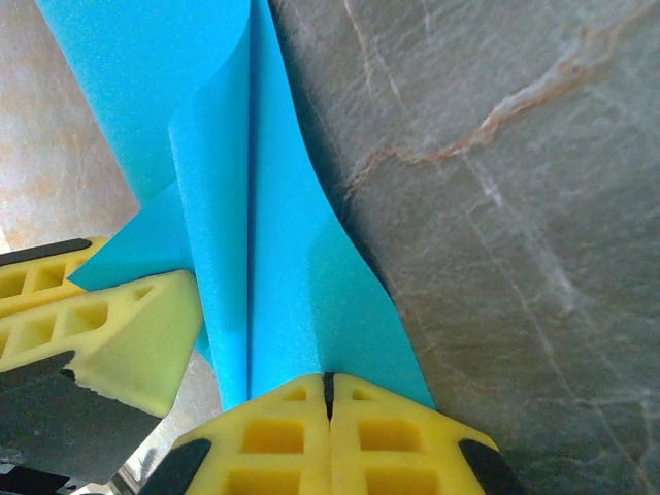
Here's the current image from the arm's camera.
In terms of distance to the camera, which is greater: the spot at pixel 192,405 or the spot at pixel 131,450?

Seen from the camera, of the spot at pixel 192,405 and the spot at pixel 131,450 the further one is the spot at pixel 192,405.

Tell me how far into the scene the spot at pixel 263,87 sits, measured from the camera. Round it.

The distance from the camera to the spot at pixel 263,87 is 8 centimeters.

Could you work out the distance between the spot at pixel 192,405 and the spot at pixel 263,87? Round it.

The spot at pixel 192,405 and the spot at pixel 263,87 are 16 centimeters apart.

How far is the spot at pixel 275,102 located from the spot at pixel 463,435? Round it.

The spot at pixel 275,102 and the spot at pixel 463,435 are 7 centimeters apart.

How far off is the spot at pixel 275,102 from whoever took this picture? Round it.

The z-distance from the camera to the spot at pixel 275,102 is 8 centimeters.

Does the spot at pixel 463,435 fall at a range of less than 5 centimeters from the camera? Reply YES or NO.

NO.

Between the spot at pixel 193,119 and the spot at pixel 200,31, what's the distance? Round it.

A string stretched from the spot at pixel 193,119 to the spot at pixel 200,31 would measure 2 centimeters.

